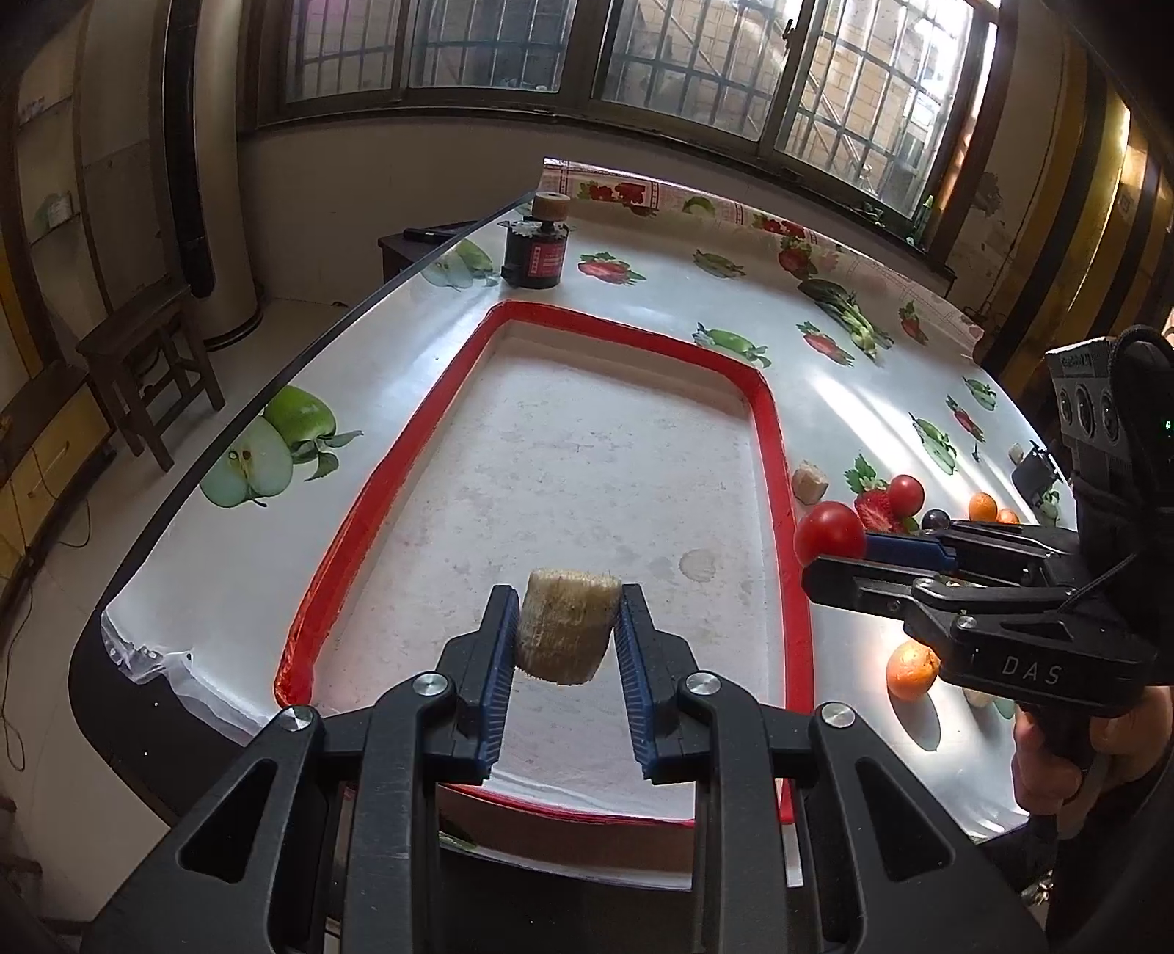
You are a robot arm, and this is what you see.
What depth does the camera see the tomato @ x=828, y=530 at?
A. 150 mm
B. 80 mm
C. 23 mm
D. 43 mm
A
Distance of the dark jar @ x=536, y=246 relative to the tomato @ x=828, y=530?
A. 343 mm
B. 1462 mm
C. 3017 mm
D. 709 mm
A
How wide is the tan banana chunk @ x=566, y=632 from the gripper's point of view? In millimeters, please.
23 mm
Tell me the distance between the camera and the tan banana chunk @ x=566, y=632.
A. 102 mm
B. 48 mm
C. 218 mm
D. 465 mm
A
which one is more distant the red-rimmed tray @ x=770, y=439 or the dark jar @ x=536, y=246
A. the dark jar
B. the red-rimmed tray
A
